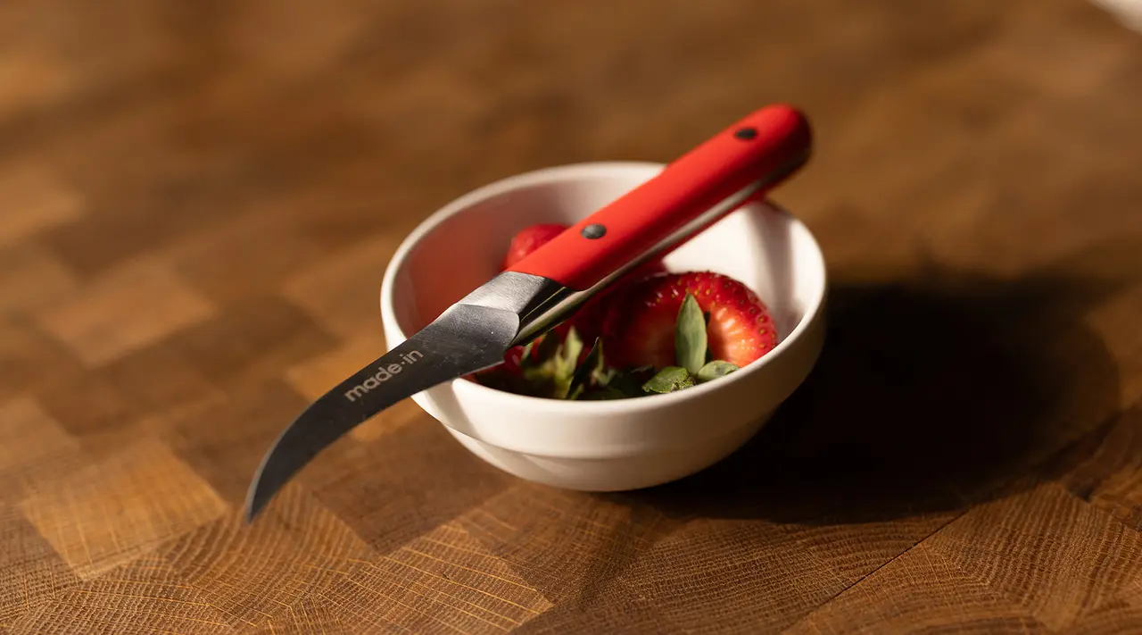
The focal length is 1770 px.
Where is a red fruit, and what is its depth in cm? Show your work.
Pixel: (660, 314)
Edge pixels: (603, 326), (770, 317)
Size in the image = √((770 − 603)² + (326 − 317)²) = 167 px
Real size ≈ 4.1 cm
Distance from the camera = focal length × real size ÷ size in the image = 1770 × 4.1 ÷ 167 = 43.5 cm
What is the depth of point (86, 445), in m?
0.469
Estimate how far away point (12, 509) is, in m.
0.449
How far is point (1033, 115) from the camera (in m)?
0.598
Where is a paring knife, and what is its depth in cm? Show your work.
Pixel: (553, 283)
Edge pixels: (247, 497), (804, 118)
Size in the image = √((804 − 247)² + (497 − 118)²) = 674 px
Real size ≈ 15.9 cm
Distance from the camera = focal length × real size ÷ size in the image = 1770 × 15.9 ÷ 674 = 41.8 cm
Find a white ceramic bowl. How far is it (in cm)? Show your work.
Pixel: (607, 423)
Edge pixels: (380, 306), (815, 358)
Size in the image = √((815 − 380)² + (358 − 306)²) = 438 px
Real size ≈ 10.4 cm
Distance from the camera = focal length × real size ÷ size in the image = 1770 × 10.4 ÷ 438 = 42.0 cm
